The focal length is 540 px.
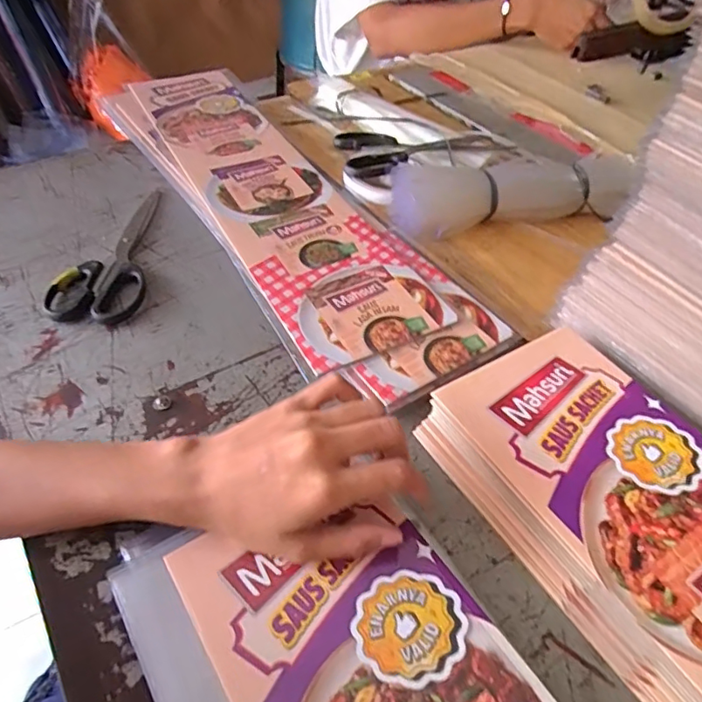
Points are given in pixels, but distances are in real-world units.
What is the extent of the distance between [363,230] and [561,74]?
20.49 inches

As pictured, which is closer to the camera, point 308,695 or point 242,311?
point 308,695

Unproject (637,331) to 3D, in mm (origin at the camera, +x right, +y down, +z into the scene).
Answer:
(195, -13, 367)

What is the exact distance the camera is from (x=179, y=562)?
28.8 centimetres

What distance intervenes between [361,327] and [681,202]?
21.8cm

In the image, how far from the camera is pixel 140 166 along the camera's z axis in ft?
1.966

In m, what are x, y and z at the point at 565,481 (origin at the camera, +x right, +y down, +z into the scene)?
(0.124, 0.075, 0.312)

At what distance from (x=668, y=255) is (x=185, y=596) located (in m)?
0.345

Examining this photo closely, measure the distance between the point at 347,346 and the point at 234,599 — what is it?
0.612 feet

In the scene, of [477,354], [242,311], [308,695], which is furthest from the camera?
[242,311]

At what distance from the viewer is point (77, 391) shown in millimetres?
378

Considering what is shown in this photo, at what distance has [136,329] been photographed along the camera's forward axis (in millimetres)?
422

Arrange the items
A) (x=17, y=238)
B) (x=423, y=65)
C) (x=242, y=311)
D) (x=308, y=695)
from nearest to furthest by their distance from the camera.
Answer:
(x=308, y=695) → (x=242, y=311) → (x=17, y=238) → (x=423, y=65)

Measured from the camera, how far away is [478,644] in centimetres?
26.5

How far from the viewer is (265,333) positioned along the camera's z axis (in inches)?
16.86

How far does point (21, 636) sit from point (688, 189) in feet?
4.189

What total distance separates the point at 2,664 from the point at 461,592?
111.6 centimetres

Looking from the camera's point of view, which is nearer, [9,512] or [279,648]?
[279,648]

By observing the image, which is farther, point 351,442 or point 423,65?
point 423,65

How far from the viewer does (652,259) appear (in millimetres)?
351

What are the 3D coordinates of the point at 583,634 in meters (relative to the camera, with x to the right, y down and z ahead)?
(0.122, 0.149, 0.283)

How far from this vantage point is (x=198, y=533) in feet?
0.986

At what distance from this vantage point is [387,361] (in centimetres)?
38.9
